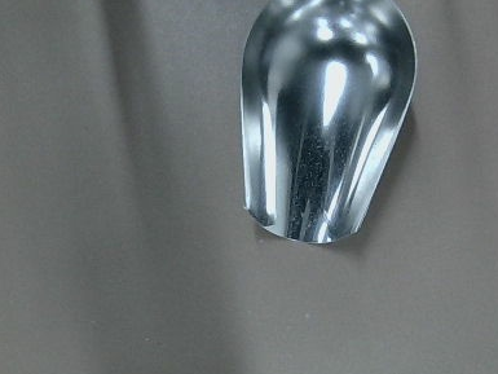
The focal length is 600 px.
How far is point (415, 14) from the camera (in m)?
0.37
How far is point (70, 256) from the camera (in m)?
0.38
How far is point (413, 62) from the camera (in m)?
0.33
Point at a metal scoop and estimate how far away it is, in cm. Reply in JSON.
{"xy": [329, 70], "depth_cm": 33.8}
